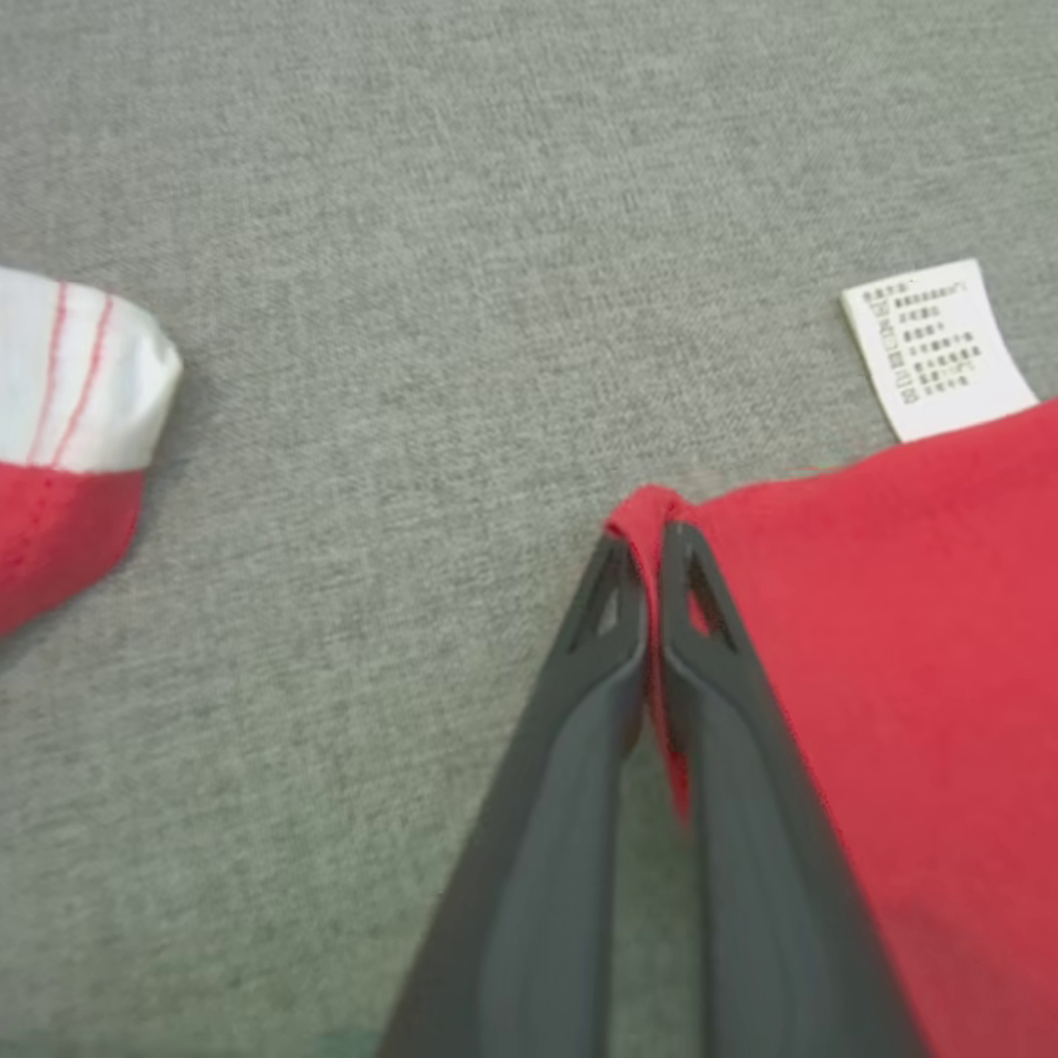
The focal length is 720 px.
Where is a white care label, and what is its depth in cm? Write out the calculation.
Position in the image: (936, 350)
Edge pixels: (909, 272), (967, 425)
Span in pixels = √((967 − 909)² + (425 − 272)²) = 164 px
Real span ≈ 3.0 cm
Depth = focal length × real span / span in pixels = 720 × 3.0 / 164 = 13.2 cm
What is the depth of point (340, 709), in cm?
9.8
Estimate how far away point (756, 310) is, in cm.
12.3
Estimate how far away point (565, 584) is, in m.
0.106
